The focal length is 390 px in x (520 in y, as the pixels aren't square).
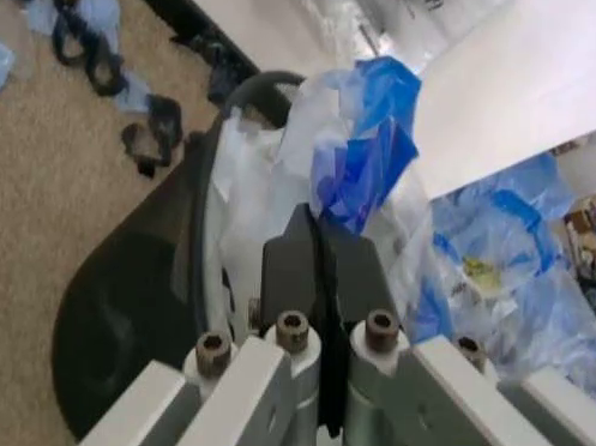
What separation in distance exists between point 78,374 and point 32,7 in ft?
0.957

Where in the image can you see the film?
(359, 151)

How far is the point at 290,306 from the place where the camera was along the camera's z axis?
0.099 metres

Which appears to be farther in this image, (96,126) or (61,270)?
(96,126)

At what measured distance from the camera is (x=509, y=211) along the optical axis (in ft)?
2.972

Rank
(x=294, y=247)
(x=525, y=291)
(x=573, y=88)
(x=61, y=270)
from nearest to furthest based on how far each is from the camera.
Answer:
(x=294, y=247) < (x=61, y=270) < (x=573, y=88) < (x=525, y=291)

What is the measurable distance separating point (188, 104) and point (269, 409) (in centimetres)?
51.1

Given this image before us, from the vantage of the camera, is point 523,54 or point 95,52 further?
point 523,54

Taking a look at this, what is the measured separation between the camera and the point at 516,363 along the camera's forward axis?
92.3cm

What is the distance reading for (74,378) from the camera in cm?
34.2

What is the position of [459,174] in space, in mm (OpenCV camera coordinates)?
(312, -70, 767)

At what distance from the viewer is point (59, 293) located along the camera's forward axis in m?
0.365

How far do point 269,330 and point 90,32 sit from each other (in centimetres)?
45.3

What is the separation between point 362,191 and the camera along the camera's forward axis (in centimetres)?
13.5

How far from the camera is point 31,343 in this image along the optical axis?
34.0cm

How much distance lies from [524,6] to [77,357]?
1.963ft

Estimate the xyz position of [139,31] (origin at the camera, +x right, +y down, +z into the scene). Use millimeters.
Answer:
(-207, -188, 497)

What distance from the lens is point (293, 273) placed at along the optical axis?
0.108m
